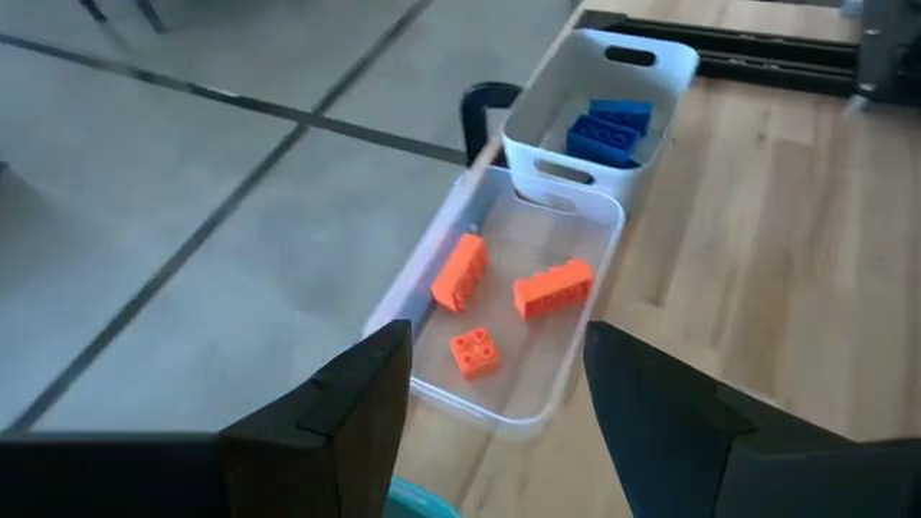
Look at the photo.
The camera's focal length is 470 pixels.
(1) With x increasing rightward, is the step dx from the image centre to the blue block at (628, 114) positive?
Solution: Yes.
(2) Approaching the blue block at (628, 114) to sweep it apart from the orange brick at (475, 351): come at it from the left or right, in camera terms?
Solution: Left.
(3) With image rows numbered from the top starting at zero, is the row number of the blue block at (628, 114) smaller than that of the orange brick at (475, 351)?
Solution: Yes.
